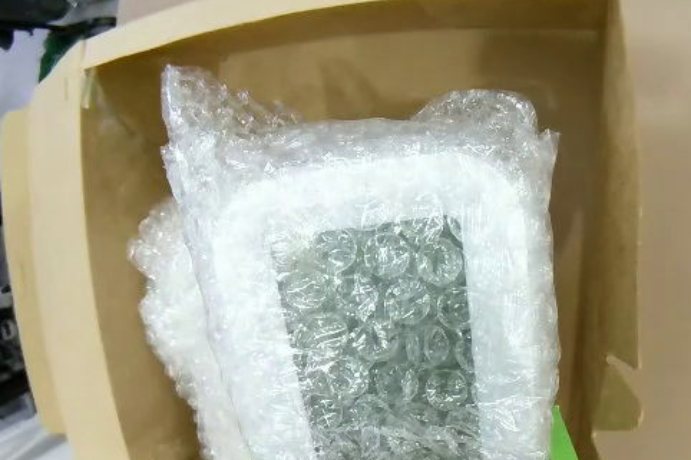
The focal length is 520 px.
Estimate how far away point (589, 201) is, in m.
0.194
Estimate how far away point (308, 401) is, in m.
0.109
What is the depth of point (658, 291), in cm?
19.7
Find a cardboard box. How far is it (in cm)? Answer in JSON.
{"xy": [374, 39], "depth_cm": 20.4}
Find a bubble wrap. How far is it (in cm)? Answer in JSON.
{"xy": [370, 254], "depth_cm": 10.1}
